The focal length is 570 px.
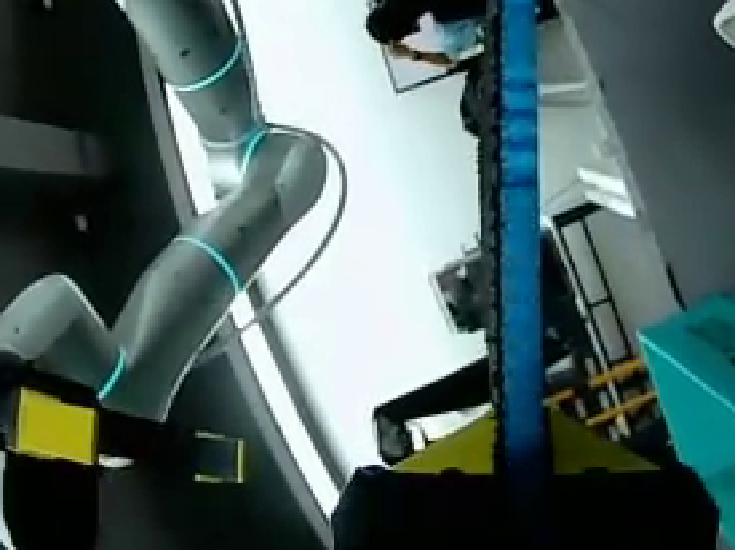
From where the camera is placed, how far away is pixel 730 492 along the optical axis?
2.237ft

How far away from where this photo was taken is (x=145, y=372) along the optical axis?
1.692ft

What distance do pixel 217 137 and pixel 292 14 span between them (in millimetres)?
3039

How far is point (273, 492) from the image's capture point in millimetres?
3408

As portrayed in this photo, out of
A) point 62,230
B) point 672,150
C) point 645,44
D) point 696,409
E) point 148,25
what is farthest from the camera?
point 62,230

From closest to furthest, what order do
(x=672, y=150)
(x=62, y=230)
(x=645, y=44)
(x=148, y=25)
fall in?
(x=148, y=25), (x=645, y=44), (x=672, y=150), (x=62, y=230)

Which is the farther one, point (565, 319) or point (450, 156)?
point (450, 156)

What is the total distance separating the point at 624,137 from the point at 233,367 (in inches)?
110.13

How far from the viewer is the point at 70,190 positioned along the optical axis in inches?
117.64

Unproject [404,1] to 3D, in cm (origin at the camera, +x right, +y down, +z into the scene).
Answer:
(10.6, -107.3, 205.3)

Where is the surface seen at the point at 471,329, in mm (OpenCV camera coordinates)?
(551, 297, 2998)

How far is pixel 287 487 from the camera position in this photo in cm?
338.4

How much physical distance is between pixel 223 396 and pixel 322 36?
2.28 meters

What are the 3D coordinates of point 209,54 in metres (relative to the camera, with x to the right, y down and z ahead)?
(-0.178, -0.221, 0.553)

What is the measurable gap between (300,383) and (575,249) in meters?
1.93

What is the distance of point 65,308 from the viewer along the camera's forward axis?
0.45m

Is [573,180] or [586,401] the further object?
[573,180]

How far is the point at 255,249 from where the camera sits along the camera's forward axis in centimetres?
65.5

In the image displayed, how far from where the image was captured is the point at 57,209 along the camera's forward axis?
310.6 centimetres

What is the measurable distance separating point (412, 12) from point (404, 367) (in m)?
2.12

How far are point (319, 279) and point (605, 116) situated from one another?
2.66 m

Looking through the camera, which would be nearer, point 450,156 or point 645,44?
point 645,44

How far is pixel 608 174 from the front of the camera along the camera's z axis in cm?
253.0
